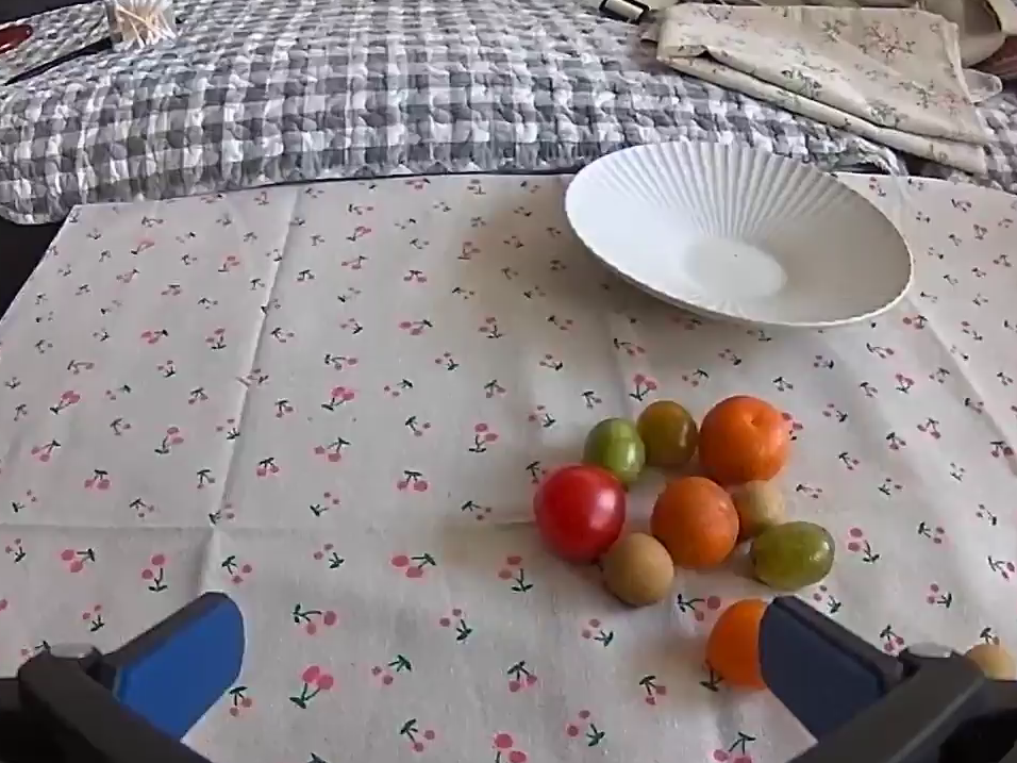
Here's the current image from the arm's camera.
**Question:** Looking from the camera, where would a wedge on the orange tomato @ [745, 442] stop it from drifting sideways into the red tomato @ [579, 504], right or left?
Options: left | right
**Answer:** left

**Question:** If the image is turned a quarter turn clockwise, does the red tomato @ [579, 504] end up higher or lower than the orange tomato @ [745, 442]?
Options: higher | lower
**Answer:** higher

